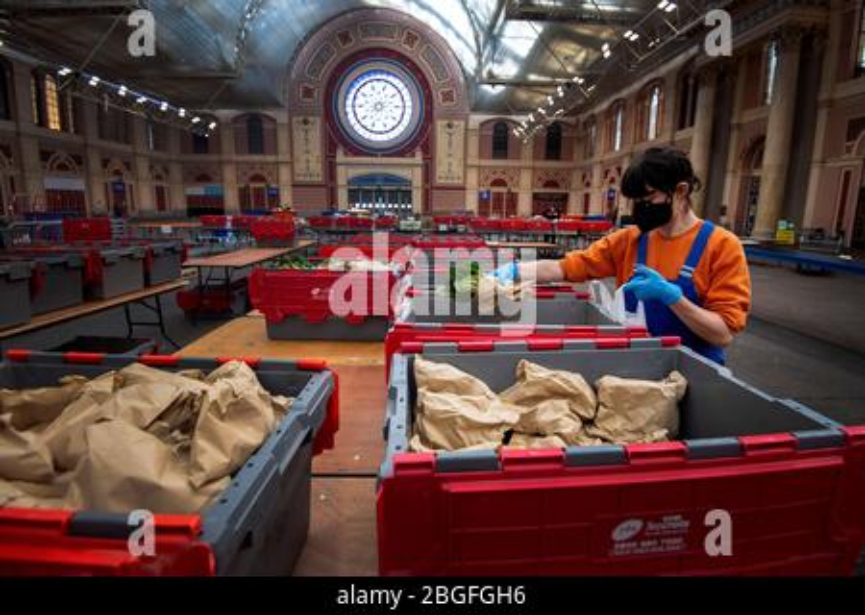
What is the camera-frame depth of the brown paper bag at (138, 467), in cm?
95.0
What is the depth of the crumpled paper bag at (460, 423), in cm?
136.8
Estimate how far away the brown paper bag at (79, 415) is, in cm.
109.2
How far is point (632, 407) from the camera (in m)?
1.59
